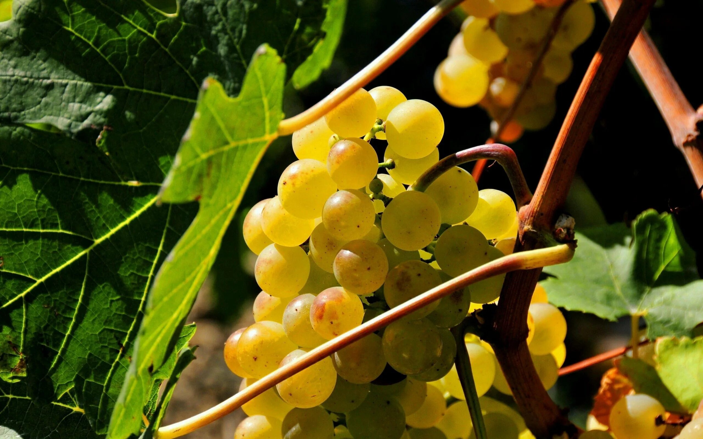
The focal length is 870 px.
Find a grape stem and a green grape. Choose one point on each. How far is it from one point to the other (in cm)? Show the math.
Grape stem: at (478, 154), depth ≈ 23.0 cm
Green grape: at (414, 128), depth ≈ 23.7 cm
Difference across the image ≈ 1.8 cm
Depth difference = 23.7 - 23.0 = 0.7 cm
Straight-line distance = sqrt(difference across the image^2 + depth difference^2) = sqrt(1.8^2 + 0.7^2) = 1.9 cm
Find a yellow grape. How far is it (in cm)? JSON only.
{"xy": [307, 382], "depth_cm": 22.9}
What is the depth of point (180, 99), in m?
0.250
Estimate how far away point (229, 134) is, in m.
0.200
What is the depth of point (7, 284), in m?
0.250
